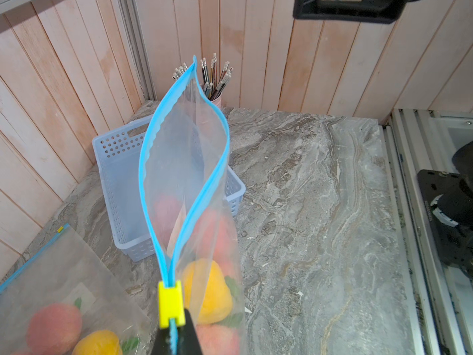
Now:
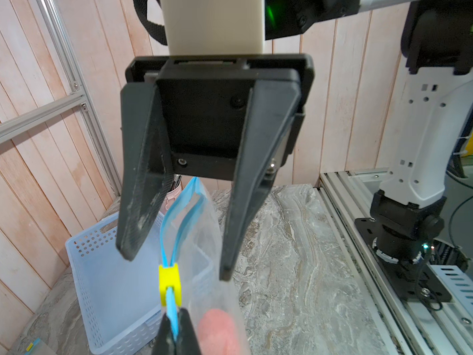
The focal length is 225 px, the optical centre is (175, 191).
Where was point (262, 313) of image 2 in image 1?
[283, 245]
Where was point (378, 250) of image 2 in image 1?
[436, 209]
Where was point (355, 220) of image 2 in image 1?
[419, 171]
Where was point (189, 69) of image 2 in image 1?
moved
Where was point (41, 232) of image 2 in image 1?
[68, 125]
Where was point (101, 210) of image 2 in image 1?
[128, 112]
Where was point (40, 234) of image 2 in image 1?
[67, 127]
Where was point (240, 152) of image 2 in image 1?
moved
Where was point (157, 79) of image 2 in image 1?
moved
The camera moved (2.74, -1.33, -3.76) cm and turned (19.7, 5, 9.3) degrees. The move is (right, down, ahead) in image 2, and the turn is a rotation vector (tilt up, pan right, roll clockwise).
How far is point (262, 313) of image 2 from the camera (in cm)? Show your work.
In image 1: (283, 245)
Lens distortion: small, but non-square pixels can throw off triangulation
Estimated depth: about 42.0 cm
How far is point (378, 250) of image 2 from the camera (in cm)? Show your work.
In image 1: (436, 209)
Lens distortion: small
Corrected for the turn = (436, 209) rotated by (-19.7, -5, -9.3) degrees = (412, 245)
Disparity in x = 412 - 378 = 34 px
Pixels from centre = 412 - 175 = 237 px
Depth = (focal length * move right - pixels from centre * move ahead) / disparity = (225 * 2.74 - 237 * (-3.76)) / 34 = (616.5 - (-891.12)) / 34 = 1507.62 / 34 = 44.3 cm
